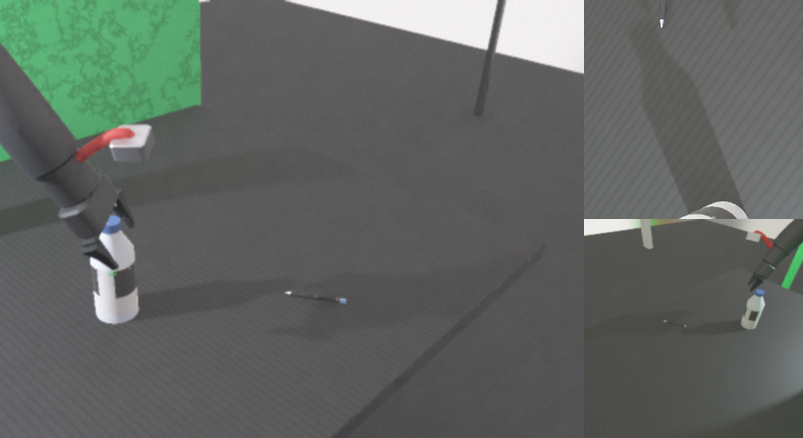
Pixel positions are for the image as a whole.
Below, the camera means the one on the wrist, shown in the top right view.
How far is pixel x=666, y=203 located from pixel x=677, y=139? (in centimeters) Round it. Looks like 8 centimeters.
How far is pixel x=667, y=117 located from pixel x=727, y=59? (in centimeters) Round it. Looks like 10 centimeters.
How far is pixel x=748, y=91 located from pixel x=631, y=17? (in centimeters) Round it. Looks like 19 centimeters.
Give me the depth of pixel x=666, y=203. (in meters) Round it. That's 0.30 meters.
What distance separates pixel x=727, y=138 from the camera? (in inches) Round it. 12 inches, roughly.
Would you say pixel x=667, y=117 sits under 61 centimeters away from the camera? yes
